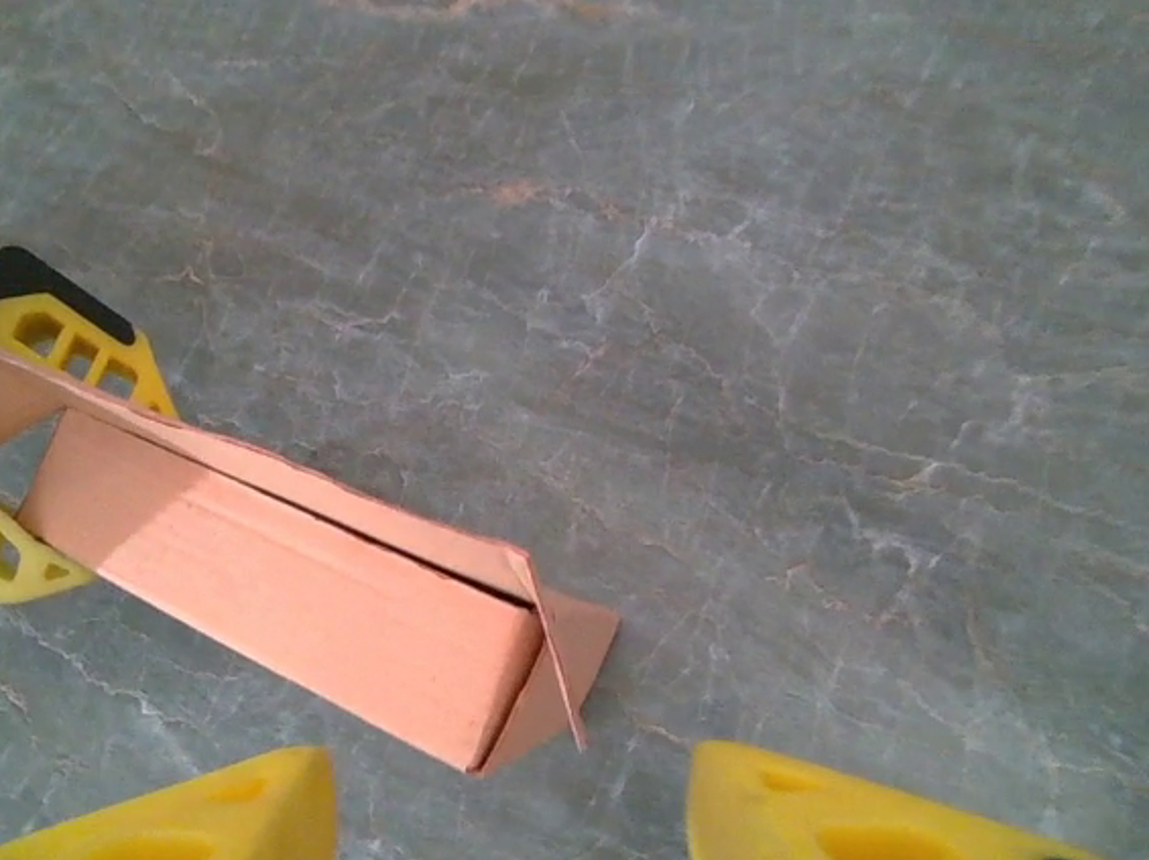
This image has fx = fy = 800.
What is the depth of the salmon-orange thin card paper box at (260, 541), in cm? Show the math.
Actual span: about 4.7 cm
Opposite edges: (213, 637), (299, 466)
Apparent span = sqrt((299 - 213)^2 + (637 - 466)^2) = 191 px
Distance = focal length * actual span / apparent span = 800 * 4.7 / 191 = 19.7 cm
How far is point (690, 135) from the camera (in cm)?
32.7
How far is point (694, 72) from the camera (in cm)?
33.6
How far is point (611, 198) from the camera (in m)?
0.326
